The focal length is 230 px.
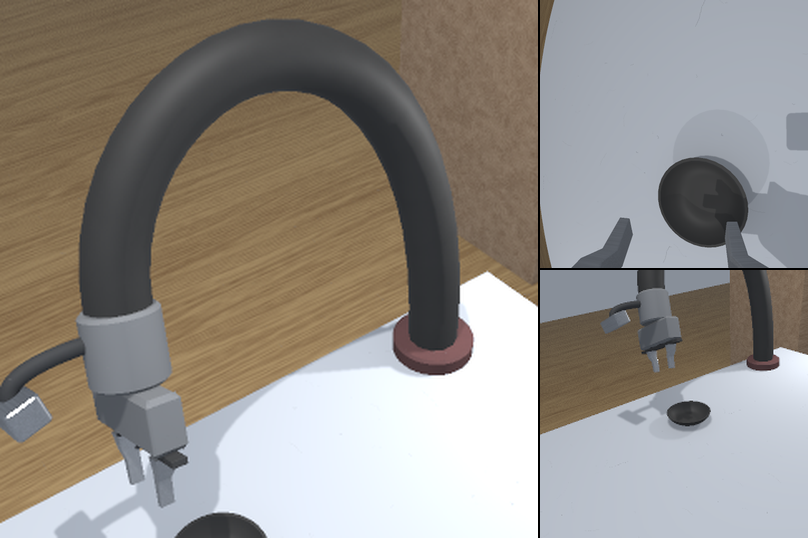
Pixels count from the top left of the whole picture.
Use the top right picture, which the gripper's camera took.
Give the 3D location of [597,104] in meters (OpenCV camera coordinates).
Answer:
(-0.103, -0.040, 0.298)

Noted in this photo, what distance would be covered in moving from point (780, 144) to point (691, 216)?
12.0 cm

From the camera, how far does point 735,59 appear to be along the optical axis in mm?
203

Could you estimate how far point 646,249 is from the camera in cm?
28.2

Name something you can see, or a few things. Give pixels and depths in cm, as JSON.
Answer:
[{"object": "bowl", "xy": [701, 201], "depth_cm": 23.0}]

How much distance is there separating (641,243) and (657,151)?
0.133 metres

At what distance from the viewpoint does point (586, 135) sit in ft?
1.031

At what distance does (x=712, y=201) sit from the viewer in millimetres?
223

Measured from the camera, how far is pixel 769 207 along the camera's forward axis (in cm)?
19.9

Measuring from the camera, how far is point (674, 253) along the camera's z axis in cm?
25.9

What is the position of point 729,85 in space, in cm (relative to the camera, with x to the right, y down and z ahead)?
(5.1, -4.5, 20.9)

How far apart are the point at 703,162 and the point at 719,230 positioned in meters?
0.074

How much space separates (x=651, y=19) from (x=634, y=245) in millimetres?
291

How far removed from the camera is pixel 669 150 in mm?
247

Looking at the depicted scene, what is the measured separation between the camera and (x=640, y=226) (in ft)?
0.921
